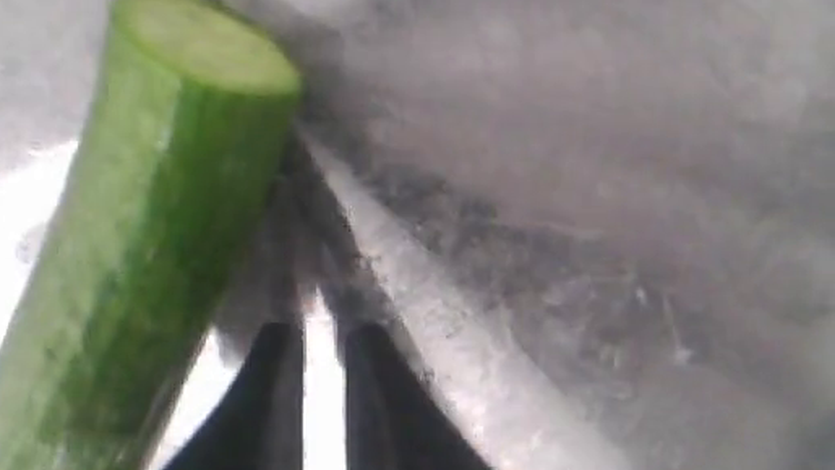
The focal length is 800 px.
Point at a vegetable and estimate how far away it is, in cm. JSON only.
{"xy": [195, 101], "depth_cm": 8.2}
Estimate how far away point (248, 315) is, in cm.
11.7
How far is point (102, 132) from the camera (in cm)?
8.7
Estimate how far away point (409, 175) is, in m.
0.115
